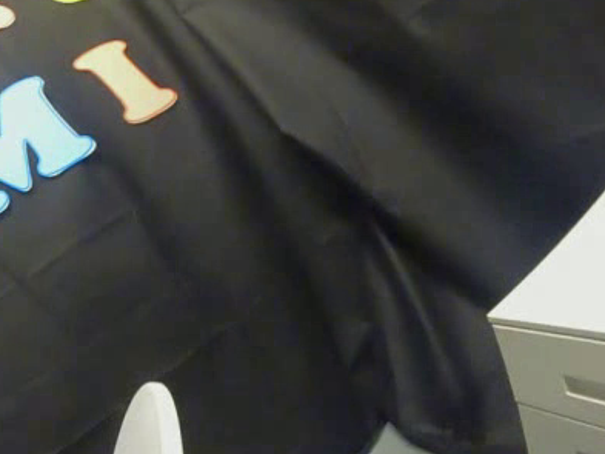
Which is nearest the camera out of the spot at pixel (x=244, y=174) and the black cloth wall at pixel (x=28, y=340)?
The black cloth wall at pixel (x=28, y=340).
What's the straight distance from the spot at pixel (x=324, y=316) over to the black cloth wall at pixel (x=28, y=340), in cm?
71.9 centimetres.
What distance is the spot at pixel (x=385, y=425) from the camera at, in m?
1.251 metres.
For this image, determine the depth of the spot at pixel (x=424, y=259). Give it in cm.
113.5 centimetres.
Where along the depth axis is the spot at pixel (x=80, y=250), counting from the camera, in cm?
103.8 centimetres.
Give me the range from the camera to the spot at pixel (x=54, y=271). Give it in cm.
99.5 centimetres.
